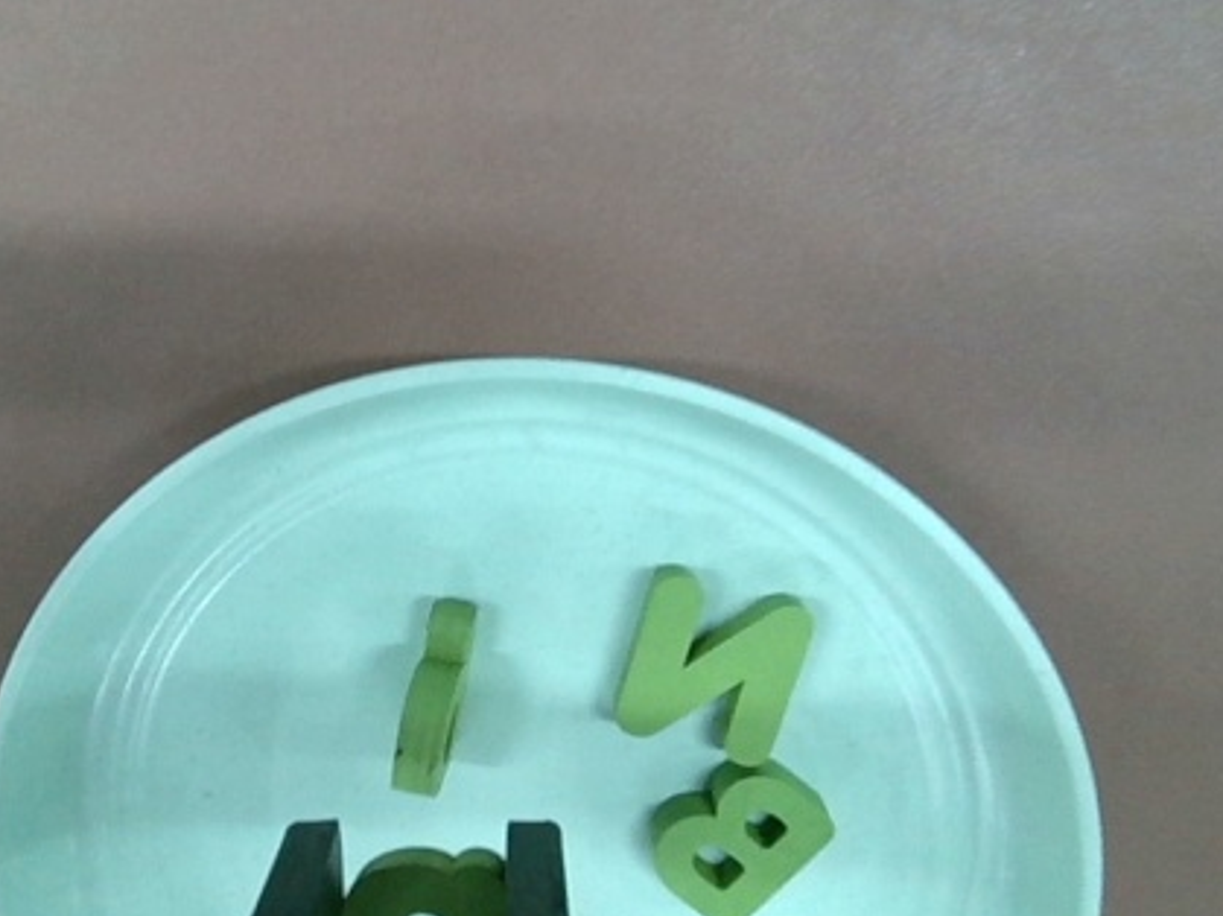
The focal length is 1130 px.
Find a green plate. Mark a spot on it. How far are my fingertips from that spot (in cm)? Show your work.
Where the fingertips would meet: pixel (421, 879), depth ~ 16.4 cm
Green plate: pixel (208, 675), depth ~ 21.5 cm
Forward = object depth - fingertip depth = 21.5 - 16.4 = 5.1 cm
Right of the fingertips ~ -4.4 cm
Down from the fingertips ~ -2.0 cm
Distance = sqrt(forward**2 + right**2 + down**2) = sqrt(5.1**2 + (-4.4)**2 + (-2.0)**2) = 7.0 cm
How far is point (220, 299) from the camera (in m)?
0.21
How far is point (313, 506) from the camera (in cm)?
20.3
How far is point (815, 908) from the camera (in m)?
0.22
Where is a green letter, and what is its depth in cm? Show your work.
Location: (745, 660)
Edge pixels: (635, 644), (793, 688)
Span in pixels = sqrt((793 - 635)**2 + (688 - 644)**2) = 164 px
Physical span ~ 3.0 cm
Distance = focal length * physical span / span in pixels = 1130 * 3.0 / 164 = 20.7 cm
